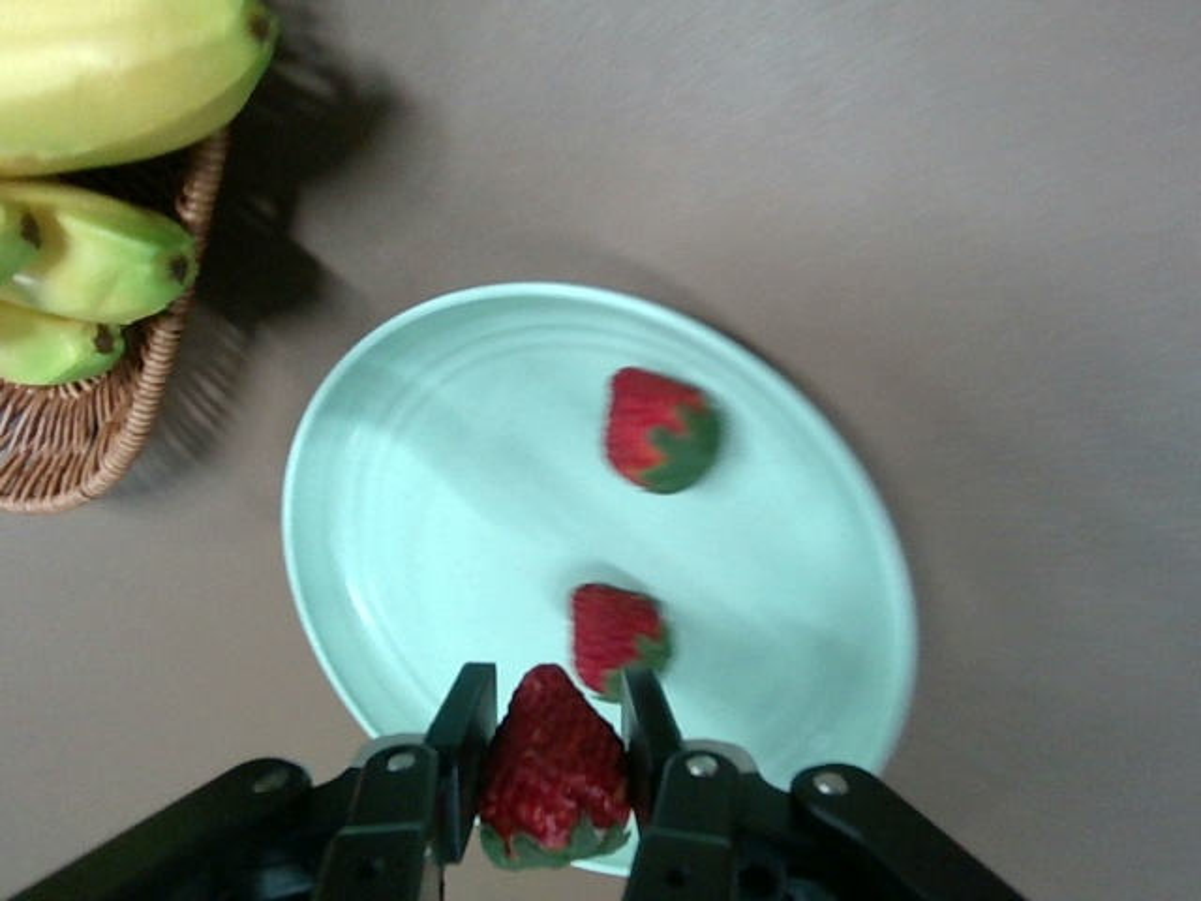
Q1. A person stands across from the camera looking straight at it. To that person, is the small red green-capped strawberry seen at (665, 423) on the left or right side of the banana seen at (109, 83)?
(A) left
(B) right
A1. A

Q2. After mirroring the image horizontally, which of the two has the smaller x coordinate, the small red green-capped strawberry seen at (665, 423) or the banana?
(A) the small red green-capped strawberry
(B) the banana
A2. A

